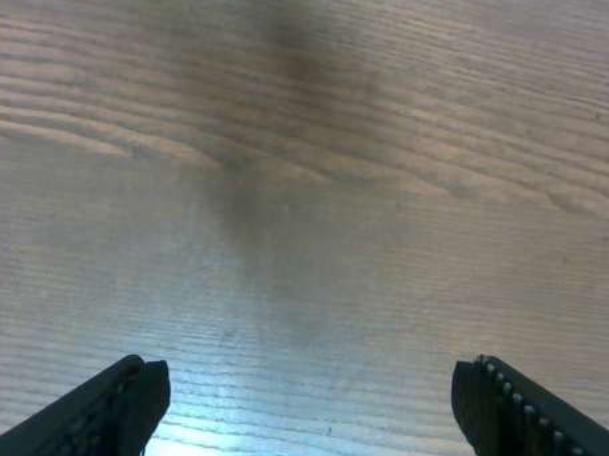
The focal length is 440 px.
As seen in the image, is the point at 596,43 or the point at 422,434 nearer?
the point at 422,434

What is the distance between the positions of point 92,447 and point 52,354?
0.228 m

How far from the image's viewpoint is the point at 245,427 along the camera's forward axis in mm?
276

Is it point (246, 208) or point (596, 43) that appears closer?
point (246, 208)

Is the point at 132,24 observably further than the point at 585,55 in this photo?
No

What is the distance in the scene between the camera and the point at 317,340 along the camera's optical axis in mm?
288

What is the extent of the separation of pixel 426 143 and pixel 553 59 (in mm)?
132

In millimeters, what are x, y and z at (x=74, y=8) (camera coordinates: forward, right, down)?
(290, -154, -147)

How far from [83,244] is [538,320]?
12.49 inches

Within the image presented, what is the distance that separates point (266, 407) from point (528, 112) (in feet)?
0.943

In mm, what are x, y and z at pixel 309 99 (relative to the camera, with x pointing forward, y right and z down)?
(305, 3, -91)

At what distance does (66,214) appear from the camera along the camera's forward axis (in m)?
0.276

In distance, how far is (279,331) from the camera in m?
0.285

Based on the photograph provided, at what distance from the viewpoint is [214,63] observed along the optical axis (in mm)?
299

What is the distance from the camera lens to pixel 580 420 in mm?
65

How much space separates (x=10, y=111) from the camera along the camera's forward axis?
10.94 inches

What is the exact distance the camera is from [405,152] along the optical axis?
0.311 metres

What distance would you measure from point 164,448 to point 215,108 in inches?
8.71

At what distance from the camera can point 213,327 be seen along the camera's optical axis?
0.280 m

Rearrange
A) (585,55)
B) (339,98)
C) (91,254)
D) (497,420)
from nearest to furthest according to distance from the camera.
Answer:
(497,420), (91,254), (339,98), (585,55)

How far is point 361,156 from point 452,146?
70 millimetres

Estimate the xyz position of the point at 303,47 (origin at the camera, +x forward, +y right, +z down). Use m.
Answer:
(0.309, 0.000, -0.129)

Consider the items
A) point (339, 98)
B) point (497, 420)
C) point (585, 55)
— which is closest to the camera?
point (497, 420)
